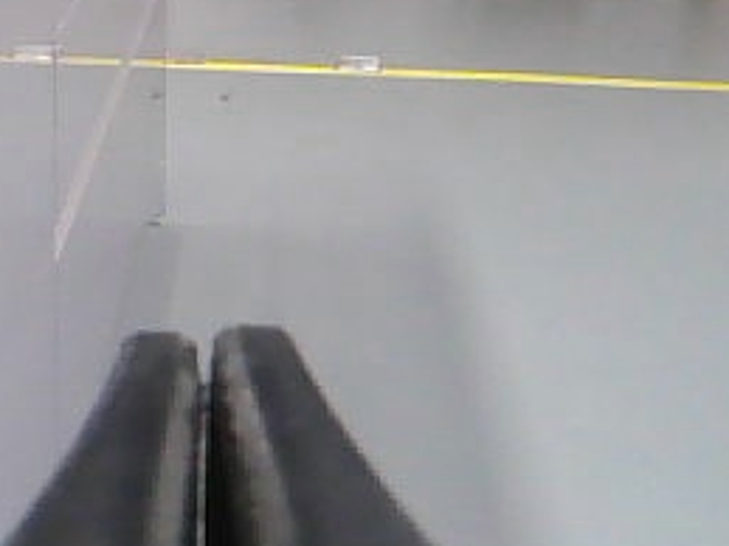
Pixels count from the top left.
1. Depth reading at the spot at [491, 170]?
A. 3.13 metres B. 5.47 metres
A
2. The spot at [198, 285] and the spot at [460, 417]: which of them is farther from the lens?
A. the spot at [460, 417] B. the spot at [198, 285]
B
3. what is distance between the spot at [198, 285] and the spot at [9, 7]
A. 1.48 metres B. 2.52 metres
A
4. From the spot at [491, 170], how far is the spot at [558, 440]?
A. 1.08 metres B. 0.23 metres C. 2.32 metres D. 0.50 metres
A
